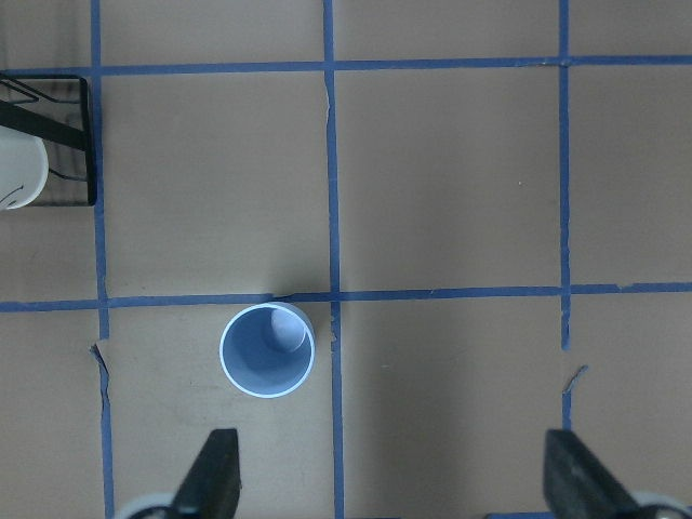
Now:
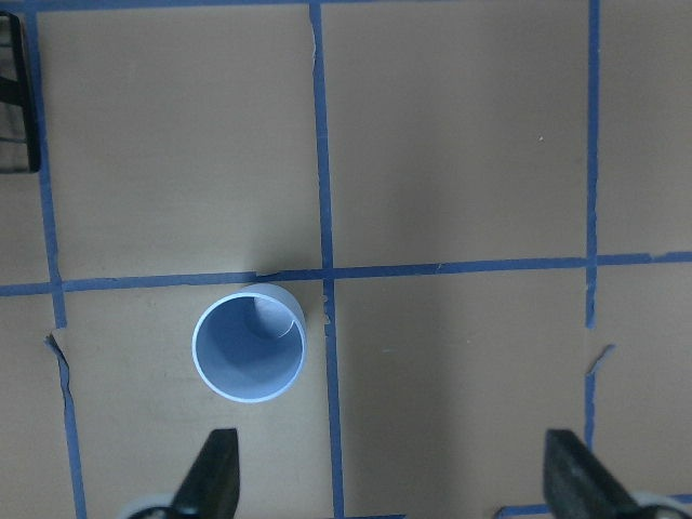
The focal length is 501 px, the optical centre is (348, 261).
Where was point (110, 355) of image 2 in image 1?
[145, 363]
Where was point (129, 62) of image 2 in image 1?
[174, 117]
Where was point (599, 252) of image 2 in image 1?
[572, 282]
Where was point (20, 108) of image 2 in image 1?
[83, 152]
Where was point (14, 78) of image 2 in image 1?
[80, 128]
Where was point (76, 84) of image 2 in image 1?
[130, 134]
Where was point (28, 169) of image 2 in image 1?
[87, 202]
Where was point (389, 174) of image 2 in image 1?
[389, 212]
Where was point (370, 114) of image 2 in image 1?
[373, 161]
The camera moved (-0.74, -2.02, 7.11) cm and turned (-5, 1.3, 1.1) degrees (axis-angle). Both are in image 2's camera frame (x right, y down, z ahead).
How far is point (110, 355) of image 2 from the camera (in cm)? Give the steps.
Match in image 1: (145, 363)
Lens distortion: small
With the camera's turn undone = (145, 363) rotated by (5, -1.3, -1.1) degrees = (136, 323)
Disparity in y = 323 − 355 = -32 px
Pixels from centre = 323 − 261 = 62 px
Depth = (focal length × move down − pixels from centre × move ahead) ÷ disparity = (501 × (-2.02) − 62 × 7.11) ÷ (-32) = (-1012.02 − 440.82) ÷ (-32) = -1452.84 ÷ (-32) = 45.4 cm
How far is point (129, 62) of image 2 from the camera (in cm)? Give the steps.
Match in image 1: (174, 117)
Lens distortion: small
With the camera's turn undone = (174, 117) rotated by (5, -1.3, -1.1) degrees = (153, 71)
Disparity in x = 153 − 129 = 24 px
Pixels from centre = 153 − 348 = -195 px
Depth = (focal length × move right − pixels from centre × move ahead) ÷ disparity = (501 × (-0.74) − (-195) × 7.11) ÷ 24 = (-370.74 − (-1386.45)) ÷ 24 = 1015.71 ÷ 24 = 42.3 cm
